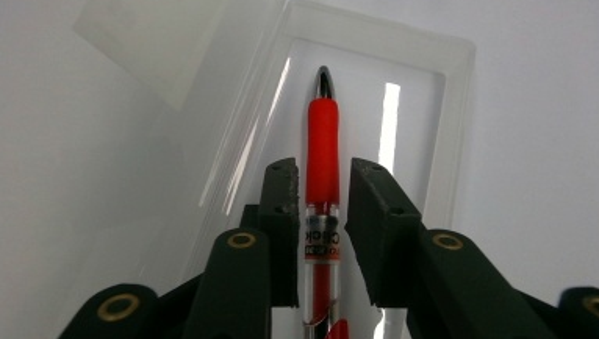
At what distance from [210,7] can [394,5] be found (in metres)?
0.090

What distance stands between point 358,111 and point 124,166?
9.5 centimetres

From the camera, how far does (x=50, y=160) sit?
13.0 centimetres

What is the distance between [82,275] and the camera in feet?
0.387

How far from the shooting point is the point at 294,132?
0.443ft

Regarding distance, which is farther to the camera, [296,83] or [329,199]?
[296,83]

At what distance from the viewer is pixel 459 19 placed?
0.152 metres

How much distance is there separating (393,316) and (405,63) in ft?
0.330

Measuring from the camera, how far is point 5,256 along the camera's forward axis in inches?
4.70

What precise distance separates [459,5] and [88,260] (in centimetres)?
18.6

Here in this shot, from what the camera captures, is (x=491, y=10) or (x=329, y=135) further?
(x=491, y=10)

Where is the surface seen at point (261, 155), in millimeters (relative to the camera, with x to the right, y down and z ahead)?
(-15, -6, 132)

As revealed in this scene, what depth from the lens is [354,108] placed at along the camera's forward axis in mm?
138

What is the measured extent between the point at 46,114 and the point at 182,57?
8.1cm

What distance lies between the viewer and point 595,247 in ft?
0.408

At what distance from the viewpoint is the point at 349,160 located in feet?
0.433

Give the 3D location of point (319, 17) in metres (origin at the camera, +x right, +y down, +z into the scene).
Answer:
(0.009, -0.068, 0.151)

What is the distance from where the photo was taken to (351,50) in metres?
0.146

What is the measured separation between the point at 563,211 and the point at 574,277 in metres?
0.023

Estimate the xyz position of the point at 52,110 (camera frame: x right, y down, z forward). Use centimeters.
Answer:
(-10.2, -2.4, 13.6)
